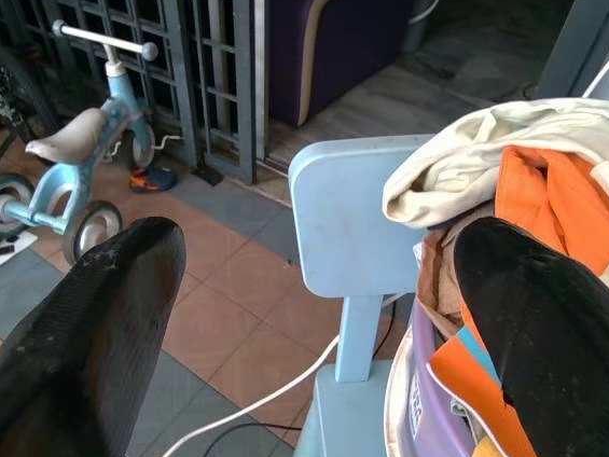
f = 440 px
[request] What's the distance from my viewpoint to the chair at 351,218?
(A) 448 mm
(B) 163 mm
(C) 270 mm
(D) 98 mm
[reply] A
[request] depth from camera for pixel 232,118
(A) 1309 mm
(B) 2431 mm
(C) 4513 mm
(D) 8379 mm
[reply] A
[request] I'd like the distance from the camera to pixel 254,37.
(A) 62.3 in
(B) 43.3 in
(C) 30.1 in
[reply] B
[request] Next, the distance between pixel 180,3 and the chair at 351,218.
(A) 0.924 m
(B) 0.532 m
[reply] A
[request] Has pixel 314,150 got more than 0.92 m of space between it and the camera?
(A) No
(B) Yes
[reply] A
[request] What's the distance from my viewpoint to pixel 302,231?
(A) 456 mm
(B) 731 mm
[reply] A
